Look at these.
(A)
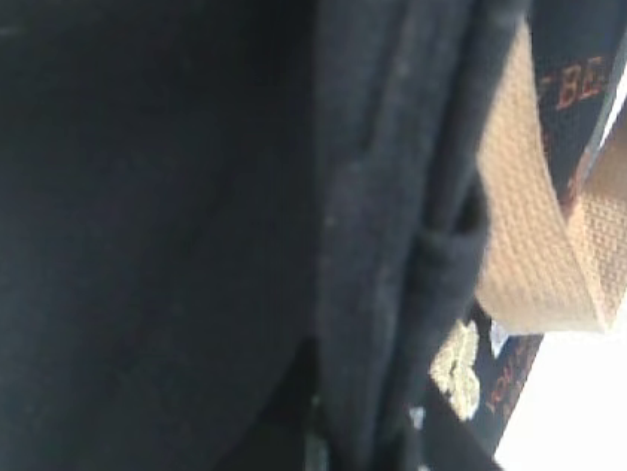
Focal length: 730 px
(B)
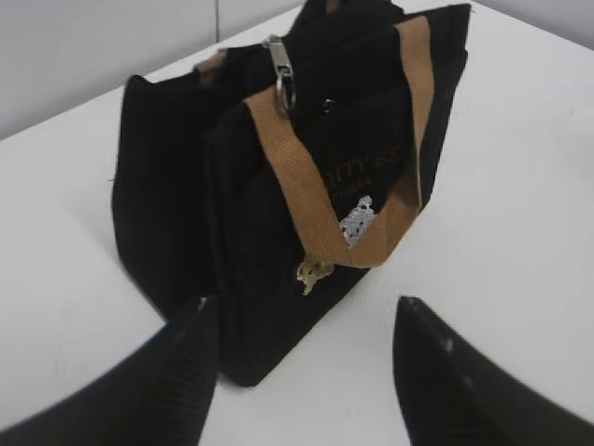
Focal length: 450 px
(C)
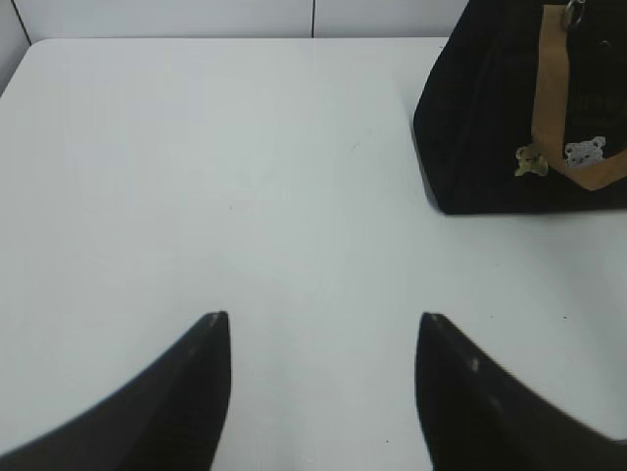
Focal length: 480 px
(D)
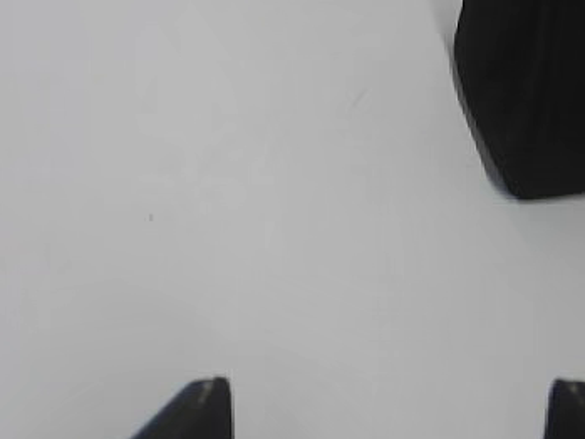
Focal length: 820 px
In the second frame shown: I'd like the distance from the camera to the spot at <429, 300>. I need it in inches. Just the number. 12.4
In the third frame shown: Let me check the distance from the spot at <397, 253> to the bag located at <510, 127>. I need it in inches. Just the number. 5.5
